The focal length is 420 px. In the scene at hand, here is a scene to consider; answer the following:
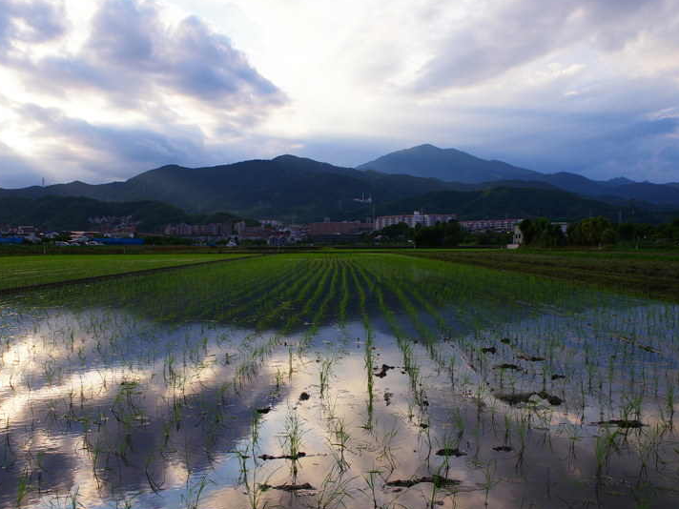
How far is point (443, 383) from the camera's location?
532 cm

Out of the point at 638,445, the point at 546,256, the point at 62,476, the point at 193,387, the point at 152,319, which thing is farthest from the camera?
the point at 546,256

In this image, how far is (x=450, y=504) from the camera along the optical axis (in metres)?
2.89

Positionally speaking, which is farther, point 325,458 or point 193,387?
point 193,387

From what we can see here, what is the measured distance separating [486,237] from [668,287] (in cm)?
6981

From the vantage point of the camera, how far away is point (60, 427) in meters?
3.73

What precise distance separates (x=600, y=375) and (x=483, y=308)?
543 cm

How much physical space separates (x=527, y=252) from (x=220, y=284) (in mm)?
40989

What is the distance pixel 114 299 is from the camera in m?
12.0

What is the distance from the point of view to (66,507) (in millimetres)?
2582

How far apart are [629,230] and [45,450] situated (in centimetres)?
8723

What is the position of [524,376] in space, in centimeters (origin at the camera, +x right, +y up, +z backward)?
(232, -156, -573)

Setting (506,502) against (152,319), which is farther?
(152,319)

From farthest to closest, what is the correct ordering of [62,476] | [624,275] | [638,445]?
[624,275] → [638,445] → [62,476]

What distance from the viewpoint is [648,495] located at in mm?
3143

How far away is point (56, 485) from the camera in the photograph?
110 inches

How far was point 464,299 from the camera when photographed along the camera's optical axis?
503 inches

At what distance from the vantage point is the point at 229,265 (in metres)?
28.5

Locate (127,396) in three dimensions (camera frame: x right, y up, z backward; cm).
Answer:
(-242, -162, -457)

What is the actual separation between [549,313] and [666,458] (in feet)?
24.1

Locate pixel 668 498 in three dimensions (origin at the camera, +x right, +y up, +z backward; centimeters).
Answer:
(216, -162, -310)

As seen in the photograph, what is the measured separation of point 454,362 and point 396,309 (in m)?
4.72

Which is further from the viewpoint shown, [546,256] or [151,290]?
[546,256]
